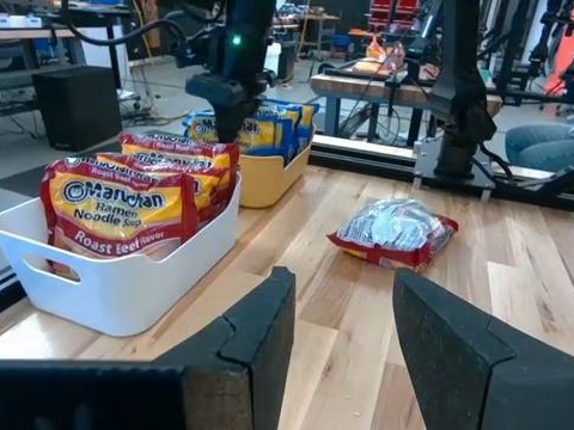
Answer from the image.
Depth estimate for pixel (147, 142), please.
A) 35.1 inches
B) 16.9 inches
B
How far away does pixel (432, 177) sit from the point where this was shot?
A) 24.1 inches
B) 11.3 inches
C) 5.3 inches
A
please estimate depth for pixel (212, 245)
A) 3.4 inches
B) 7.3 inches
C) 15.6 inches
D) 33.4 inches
C
